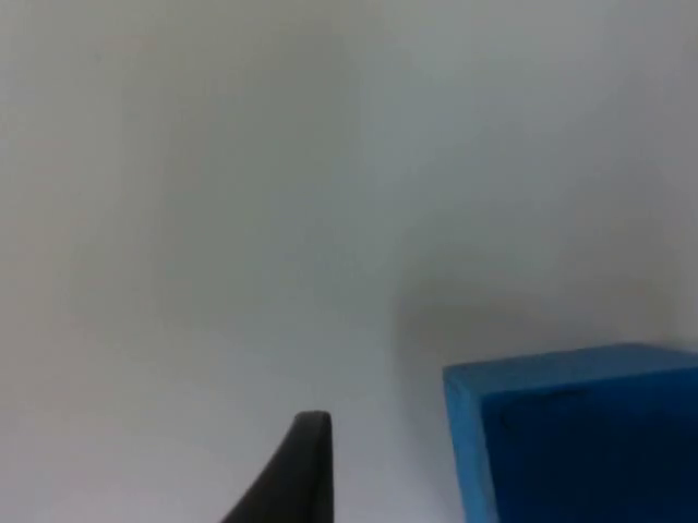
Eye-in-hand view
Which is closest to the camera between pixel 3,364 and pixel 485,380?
pixel 485,380
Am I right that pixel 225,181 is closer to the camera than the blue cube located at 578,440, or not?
no
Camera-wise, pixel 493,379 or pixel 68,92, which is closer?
pixel 493,379
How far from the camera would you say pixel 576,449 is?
12.6 cm
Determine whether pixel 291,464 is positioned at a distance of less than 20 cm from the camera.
yes
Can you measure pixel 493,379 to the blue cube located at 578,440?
2.3 cm
